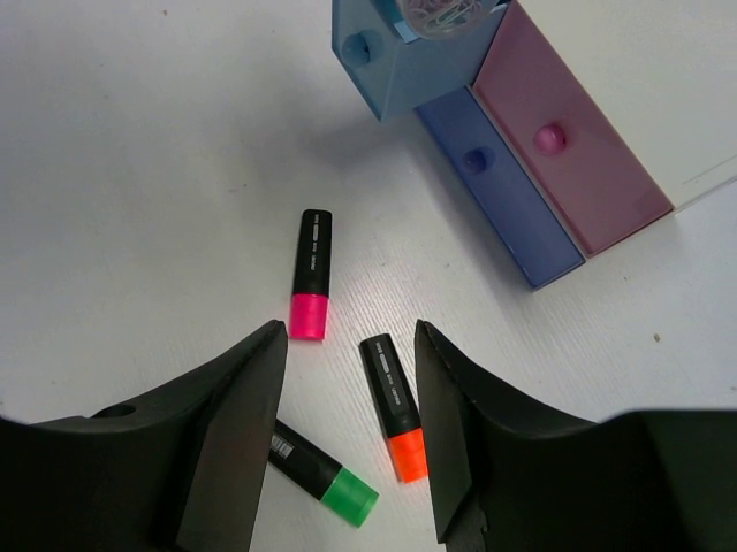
Quick one: fingertip distance to the orange highlighter at pixel (394, 405)? Round it.
=> About 7 inches.
How far ahead along the tool axis is the pink highlighter at pixel (309, 276) from the TCP? Round it.
=> Around 5 inches forward.
